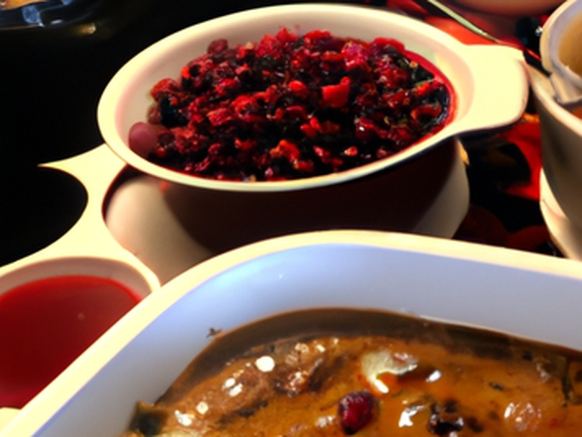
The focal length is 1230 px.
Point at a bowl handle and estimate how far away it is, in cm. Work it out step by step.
Location: (494, 89)
Opposite edges: (479, 130), (507, 46)
Size in the image = sqrt((507 - 479)**2 + (130 - 46)**2) = 89 px
Actual size ~ 3.7 cm
Distance from the camera = focal length * actual size / size in the image = 1230 * 3.7 / 89 = 51.1 cm
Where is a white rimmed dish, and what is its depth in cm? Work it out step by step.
Location: (455, 59)
Opposite edges: (102, 95), (523, 69)
Size in the image = sqrt((523 - 102)**2 + (95 - 69)**2) = 422 px
Actual size ~ 18.7 cm
Distance from the camera = focal length * actual size / size in the image = 1230 * 18.7 / 422 = 54.5 cm
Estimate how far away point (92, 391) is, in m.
0.433
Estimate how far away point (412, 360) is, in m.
0.469
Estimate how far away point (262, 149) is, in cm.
51.6
